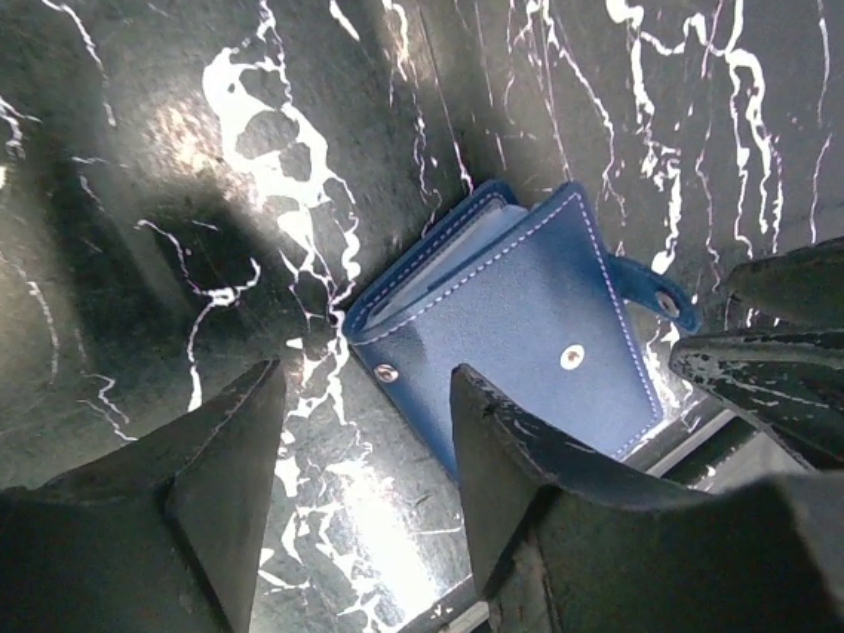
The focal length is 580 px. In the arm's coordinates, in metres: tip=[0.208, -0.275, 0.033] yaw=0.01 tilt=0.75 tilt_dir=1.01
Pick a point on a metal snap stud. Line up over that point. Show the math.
Metal snap stud: pixel (571, 356)
Going straight down, the gripper lands at: (327, 347)
Offset right in the image: about 0.075 m
Offset up in the image: about -0.007 m
Image right, in the arm's axes = (cos(yaw), sin(yaw)) = (cos(0.01), sin(0.01)) = (1.000, 0.010)
Image up, in the arm's axes = (-sin(yaw), cos(yaw)) = (-0.010, 1.000)
Move = offset right * image right + offset up * image up = 0.075 * (1.000, 0.010) + (-0.007) * (-0.010, 1.000) = (0.075, -0.006) m
New position = tip + move = (0.208, -0.275) + (0.075, -0.006) = (0.283, -0.281) m
Distance to move = sqrt(0.075^2 + (-0.006)^2) = 0.075 m
Already lined up (within 0.02 m)? 0.075 >= 0.02, so no
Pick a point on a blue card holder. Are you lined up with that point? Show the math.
Blue card holder: pixel (512, 289)
Going straight down, the gripper lands at: (327, 347)
Offset right in the image: about 0.048 m
Offset up in the image: about 0.018 m
Image right, in the arm's axes = (cos(yaw), sin(yaw)) = (cos(0.01), sin(0.01)) = (1.000, 0.010)
Image up, in the arm's axes = (-sin(yaw), cos(yaw)) = (-0.010, 1.000)
Move = offset right * image right + offset up * image up = 0.048 * (1.000, 0.010) + 0.018 * (-0.010, 1.000) = (0.048, 0.018) m
New position = tip + move = (0.208, -0.275) + (0.048, 0.018) = (0.256, -0.257) m
Distance to move = sqrt(0.048^2 + 0.018^2) = 0.051 m
Lined up (within 0.02 m)? 0.051 >= 0.02, so no
